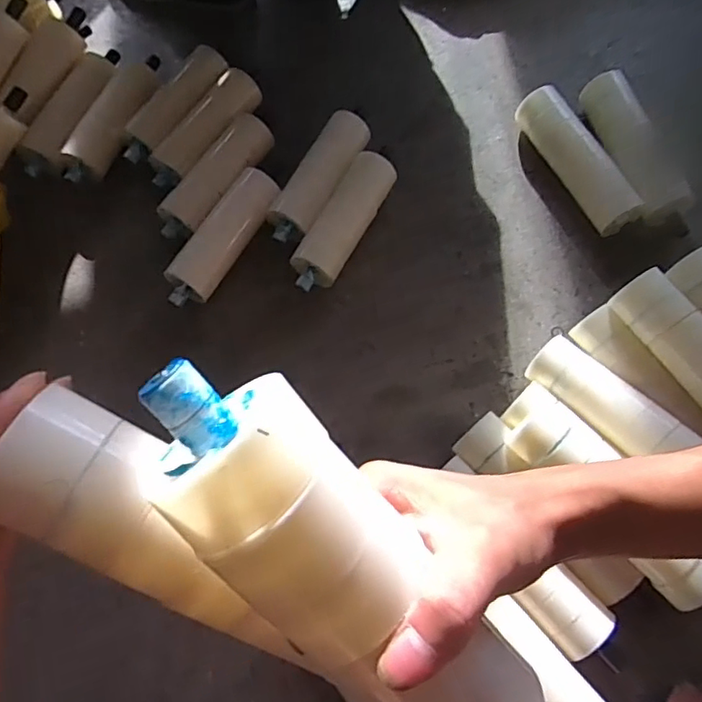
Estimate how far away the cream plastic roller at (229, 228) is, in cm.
70.6
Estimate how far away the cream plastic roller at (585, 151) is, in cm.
72.4
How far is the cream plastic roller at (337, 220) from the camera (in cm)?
71.8
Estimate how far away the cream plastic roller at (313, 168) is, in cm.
73.0
